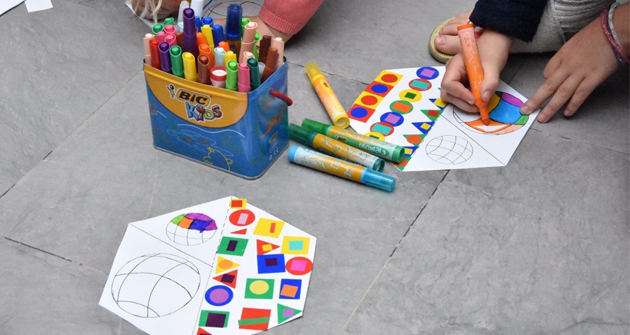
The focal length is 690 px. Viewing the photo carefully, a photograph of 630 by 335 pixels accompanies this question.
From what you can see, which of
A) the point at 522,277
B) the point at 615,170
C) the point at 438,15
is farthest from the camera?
the point at 438,15

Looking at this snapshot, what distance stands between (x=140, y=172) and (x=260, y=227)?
23 cm

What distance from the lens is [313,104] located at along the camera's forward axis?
121 centimetres

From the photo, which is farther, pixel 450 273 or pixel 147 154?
pixel 147 154

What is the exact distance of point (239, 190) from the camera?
1.04 m

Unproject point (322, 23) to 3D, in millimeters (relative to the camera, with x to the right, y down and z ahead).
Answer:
(15, -292, 1407)

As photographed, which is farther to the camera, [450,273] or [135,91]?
[135,91]

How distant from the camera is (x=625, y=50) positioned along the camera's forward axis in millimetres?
1129

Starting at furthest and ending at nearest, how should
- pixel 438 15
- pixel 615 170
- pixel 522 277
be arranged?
pixel 438 15 > pixel 615 170 > pixel 522 277

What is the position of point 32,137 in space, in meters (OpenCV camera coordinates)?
(-0.46, -0.05, 1.12)

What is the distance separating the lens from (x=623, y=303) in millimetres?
898

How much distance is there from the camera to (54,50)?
4.31ft

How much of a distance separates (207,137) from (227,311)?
11.5 inches

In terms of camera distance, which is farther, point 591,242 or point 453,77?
point 453,77

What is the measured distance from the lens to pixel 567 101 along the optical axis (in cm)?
121

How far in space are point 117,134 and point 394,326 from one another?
56cm

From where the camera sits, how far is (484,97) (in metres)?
1.16

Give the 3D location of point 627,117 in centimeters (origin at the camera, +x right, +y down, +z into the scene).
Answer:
(54, -9, 120)

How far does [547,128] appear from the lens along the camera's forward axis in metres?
1.17

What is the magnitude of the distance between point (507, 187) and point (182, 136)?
501 millimetres

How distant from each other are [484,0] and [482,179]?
348 mm

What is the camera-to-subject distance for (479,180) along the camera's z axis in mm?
1065

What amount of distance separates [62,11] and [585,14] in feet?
3.31
